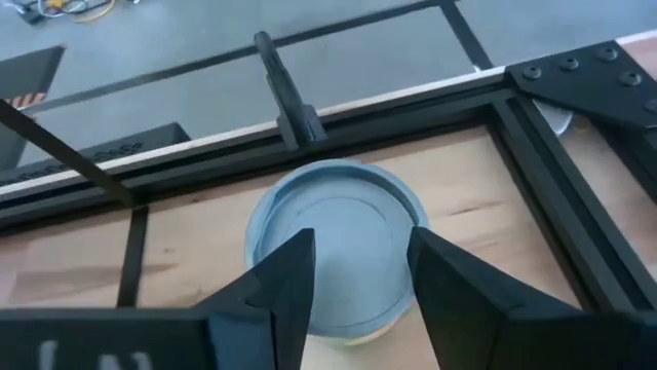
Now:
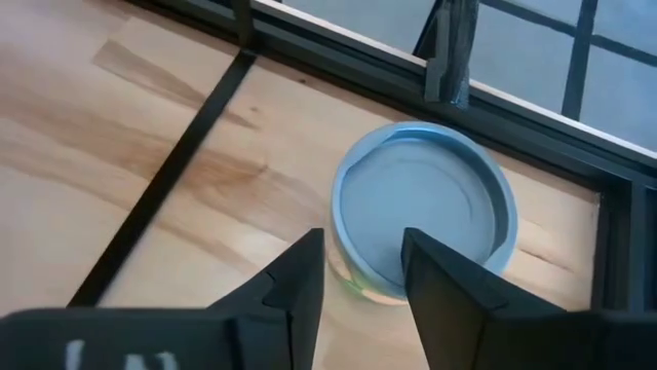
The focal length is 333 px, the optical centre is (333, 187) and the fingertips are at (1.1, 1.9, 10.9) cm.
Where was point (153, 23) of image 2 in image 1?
[50, 235]
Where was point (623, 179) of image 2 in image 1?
[484, 105]
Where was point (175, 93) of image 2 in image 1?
[94, 281]
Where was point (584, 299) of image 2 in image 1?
[527, 217]
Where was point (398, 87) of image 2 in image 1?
[266, 156]
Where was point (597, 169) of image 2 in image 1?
[461, 110]
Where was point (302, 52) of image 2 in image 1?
[179, 179]
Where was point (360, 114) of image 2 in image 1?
[254, 194]
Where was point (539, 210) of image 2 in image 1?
[442, 171]
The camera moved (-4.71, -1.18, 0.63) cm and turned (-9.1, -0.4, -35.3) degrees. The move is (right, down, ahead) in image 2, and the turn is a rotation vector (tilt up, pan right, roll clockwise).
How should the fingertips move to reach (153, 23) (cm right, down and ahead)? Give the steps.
In image 1: (50, 235)
Lens distortion: small
Corrected for the turn = (50, 235) rotated by (9.1, 0.4, 35.3) degrees = (86, 9)
Disparity in x = 86 - 153 = -67 px
Pixels from centre = 86 - 333 = -247 px
Depth = (focal length * move right - pixels from centre * move ahead) / disparity = (333 * (-4.71) - (-247) * 0.63) / (-67) = (-1568.43 - (-155.61)) / (-67) = -1412.82 / (-67) = 21.1 cm
Right of the camera ~ -11.6 cm
Down from the camera ~ -10.6 cm
From the fingertips = (right, down, depth) - fingertips = (-11.6, -10.6, 21.1) - (1.1, 1.9, 10.9) = (-12.7, -12.5, 10.2) cm
Between the fingers? no
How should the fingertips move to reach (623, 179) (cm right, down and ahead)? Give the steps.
In image 1: (484, 105)
Lens distortion: small
Corrected for the turn = (484, 105) rotated by (9.1, 0.4, 35.3) degrees = (527, 158)
Disparity in x = 527 - 623 = -96 px
Pixels from centre = 527 - 333 = 194 px
Depth = (focal length * move right - pixels from centre * move ahead) / disparity = (333 * (-4.71) - 194 * 0.63) / (-96) = (-1568.43 - 122.22) / (-96) = -1690.65 / (-96) = 17.6 cm
Right of the camera ~ 15.5 cm
Down from the camera ~ -0.5 cm
From the fingertips = (right, down, depth) - fingertips = (15.5, -0.5, 17.6) - (1.1, 1.9, 10.9) = (14.4, -2.4, 6.7) cm
Between the fingers? no
